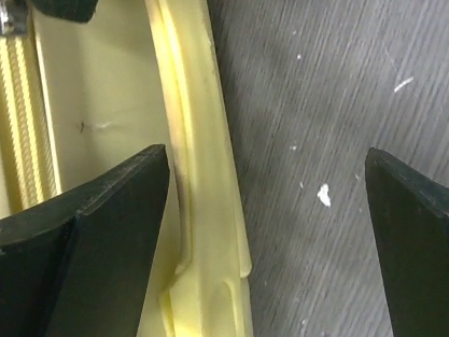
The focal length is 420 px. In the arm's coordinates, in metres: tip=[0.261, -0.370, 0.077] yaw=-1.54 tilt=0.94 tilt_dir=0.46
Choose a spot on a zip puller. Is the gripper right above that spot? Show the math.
Zip puller: pixel (11, 54)
Spot straight below the gripper: (327, 138)
Error right in the picture ≈ -0.039 m
Error up in the picture ≈ 0.032 m
Picture right, in the arm's axes = (cos(yaw), sin(yaw)) = (cos(-1.54), sin(-1.54)) = (0.031, -1.000)
Picture up, in the arm's axes = (-sin(yaw), cos(yaw)) = (1.000, 0.031)
Move = error right * picture right + error up * picture up = -0.039 * (0.031, -1.000) + 0.032 * (1.000, 0.031) = (0.031, 0.040) m
Target = tip + move = (0.261, -0.370) + (0.031, 0.040) = (0.292, -0.330) m
Length of the move = sqrt(0.031^2 + 0.040^2) = 0.051 m
Lined up (within 0.02 m)? 0.051 >= 0.02, so no
